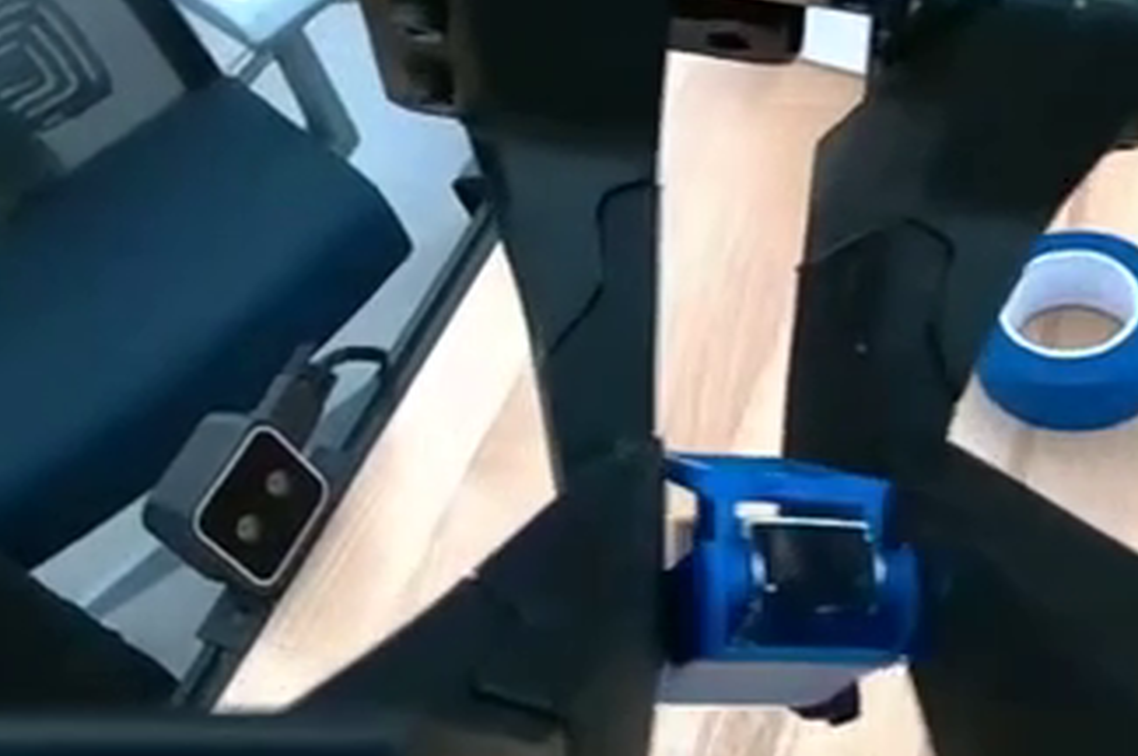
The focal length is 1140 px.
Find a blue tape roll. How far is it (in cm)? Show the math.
Pixel: (1090, 386)
Opposite edges: (1044, 428), (1135, 246)
Span in pixels = sqrt((1135 - 1044)^2 + (428 - 246)^2) = 203 px
True span ≈ 6.2 cm
Distance from the camera = focal length * true span / span in pixels = 1140 * 6.2 / 203 = 34.8 cm
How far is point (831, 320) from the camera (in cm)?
13.2
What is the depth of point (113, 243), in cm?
114.0
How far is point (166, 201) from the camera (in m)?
1.161
